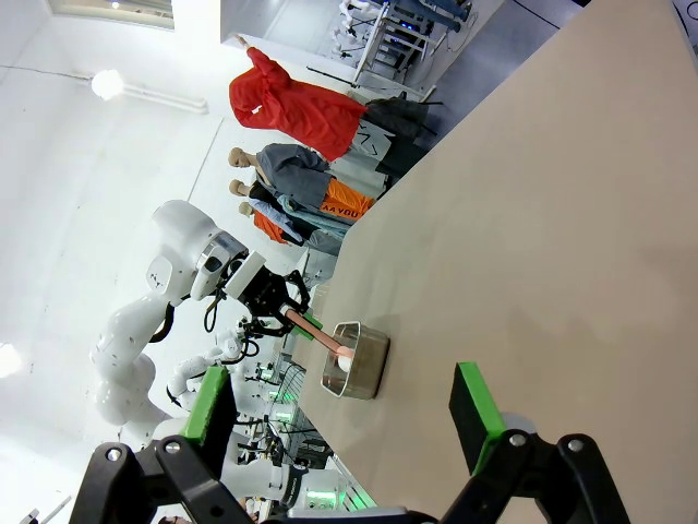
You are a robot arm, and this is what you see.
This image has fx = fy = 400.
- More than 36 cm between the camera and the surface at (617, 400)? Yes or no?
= No
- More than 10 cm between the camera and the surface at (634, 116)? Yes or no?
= Yes
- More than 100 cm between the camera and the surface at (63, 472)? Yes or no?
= Yes
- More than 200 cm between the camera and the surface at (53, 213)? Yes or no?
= Yes
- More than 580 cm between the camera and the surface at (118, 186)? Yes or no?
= No
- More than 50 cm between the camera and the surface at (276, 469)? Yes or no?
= Yes
